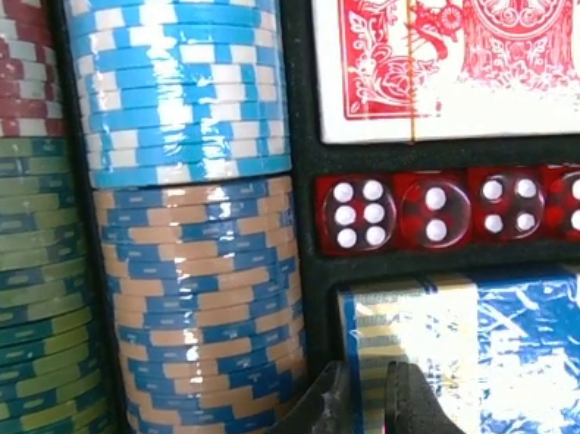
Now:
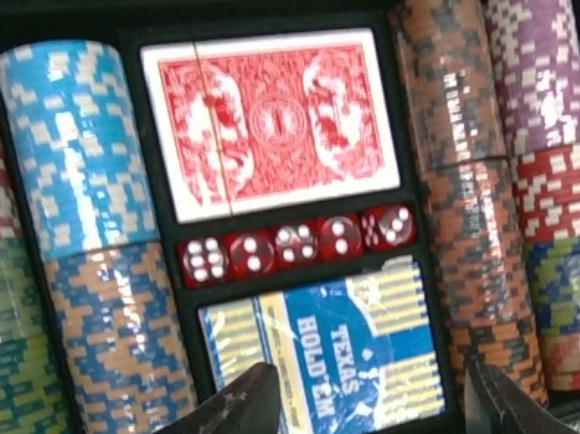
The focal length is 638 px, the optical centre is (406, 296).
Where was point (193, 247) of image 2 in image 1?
[342, 189]
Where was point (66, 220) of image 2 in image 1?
[134, 123]
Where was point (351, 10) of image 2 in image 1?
out of view
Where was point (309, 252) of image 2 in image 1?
[526, 223]
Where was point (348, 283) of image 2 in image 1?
out of view
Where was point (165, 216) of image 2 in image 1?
[303, 128]
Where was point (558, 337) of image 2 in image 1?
out of view
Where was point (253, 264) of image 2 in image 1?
[434, 231]
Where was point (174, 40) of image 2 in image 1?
out of view
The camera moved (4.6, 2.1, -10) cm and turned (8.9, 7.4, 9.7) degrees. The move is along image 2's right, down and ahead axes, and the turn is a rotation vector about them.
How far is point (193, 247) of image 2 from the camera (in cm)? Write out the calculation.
Match in image 1: (342, 189)
Lens distortion: small
With the camera's turn undone = (342, 189) rotated by (-8.9, -7.4, -9.7) degrees = (250, 307)
Parallax in y = 307 - 247 = 60 px
Pixels from centre = 307 - 296 = 11 px
Depth = (focal length * move down - pixels from centre * move ahead) / parallax = (638 * 2.1 - 11 * (-10)) / 60 = (1339.8 - (-110)) / 60 = 1449.8 / 60 = 24.2 cm
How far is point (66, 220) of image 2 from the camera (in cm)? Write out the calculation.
Match in image 1: (134, 123)
Lens distortion: small
With the camera's turn undone = (134, 123) rotated by (-8.9, -7.4, -9.7) degrees = (20, 274)
Parallax in y = 274 - 220 = 54 px
Pixels from centre = 274 - 296 = -22 px
Depth = (focal length * move down - pixels from centre * move ahead) / parallax = (638 * 2.1 - (-22) * (-10)) / 54 = (1339.8 - 220) / 54 = 1119.8 / 54 = 20.7 cm
